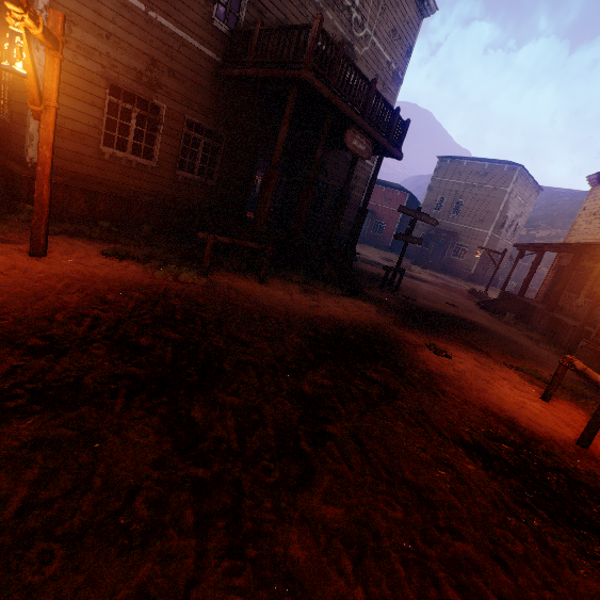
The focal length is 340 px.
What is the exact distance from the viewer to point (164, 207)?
33.1 feet

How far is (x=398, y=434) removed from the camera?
3629mm

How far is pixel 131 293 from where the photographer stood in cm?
522

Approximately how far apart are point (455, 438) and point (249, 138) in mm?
10652

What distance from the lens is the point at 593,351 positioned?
871 centimetres

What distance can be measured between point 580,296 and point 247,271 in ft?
51.0

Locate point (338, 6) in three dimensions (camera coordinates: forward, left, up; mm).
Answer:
(12062, -1321, 10006)

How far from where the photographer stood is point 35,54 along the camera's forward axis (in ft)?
22.3

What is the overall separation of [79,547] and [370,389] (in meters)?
3.46

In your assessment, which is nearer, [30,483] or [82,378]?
[30,483]

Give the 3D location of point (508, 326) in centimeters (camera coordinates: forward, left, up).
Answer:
(1357, -836, -109)

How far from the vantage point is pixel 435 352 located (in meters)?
6.90

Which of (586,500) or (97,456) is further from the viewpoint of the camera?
(586,500)

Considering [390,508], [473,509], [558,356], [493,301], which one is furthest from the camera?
[493,301]

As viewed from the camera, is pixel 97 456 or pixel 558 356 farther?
pixel 558 356

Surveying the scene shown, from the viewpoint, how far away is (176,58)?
8.76 metres

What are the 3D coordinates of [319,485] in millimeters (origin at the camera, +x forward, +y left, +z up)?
(2585, -150, -1439)

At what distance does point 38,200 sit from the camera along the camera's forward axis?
525 cm

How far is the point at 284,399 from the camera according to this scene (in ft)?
11.9

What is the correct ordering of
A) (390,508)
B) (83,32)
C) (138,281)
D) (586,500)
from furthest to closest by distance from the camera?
1. (83,32)
2. (138,281)
3. (586,500)
4. (390,508)

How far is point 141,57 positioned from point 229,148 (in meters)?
3.21

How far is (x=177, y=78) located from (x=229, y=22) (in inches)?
401

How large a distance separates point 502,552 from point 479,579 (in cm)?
41
